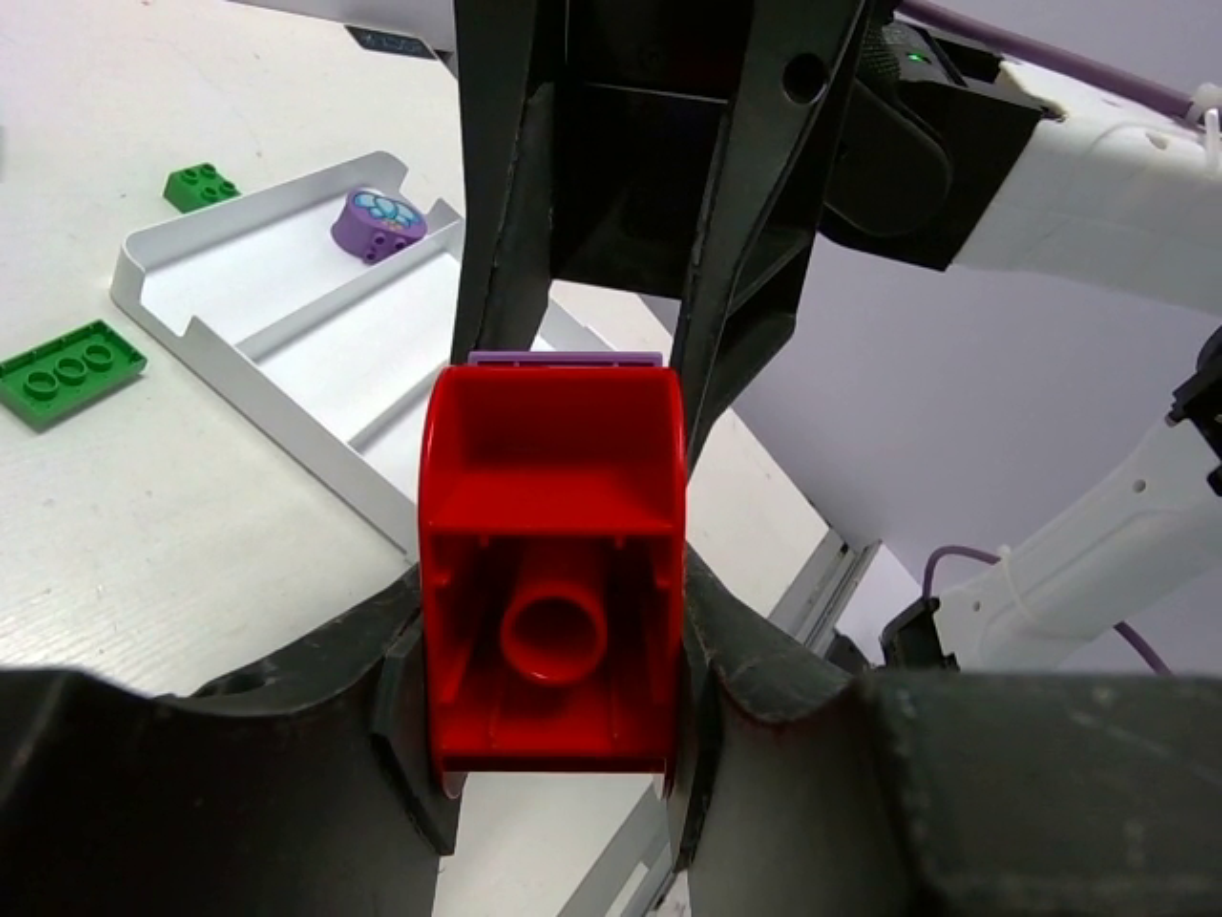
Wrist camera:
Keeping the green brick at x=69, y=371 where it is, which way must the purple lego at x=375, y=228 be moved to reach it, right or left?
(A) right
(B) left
B
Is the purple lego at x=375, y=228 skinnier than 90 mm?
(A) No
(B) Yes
B
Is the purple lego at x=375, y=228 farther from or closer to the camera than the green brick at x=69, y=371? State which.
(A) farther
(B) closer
A
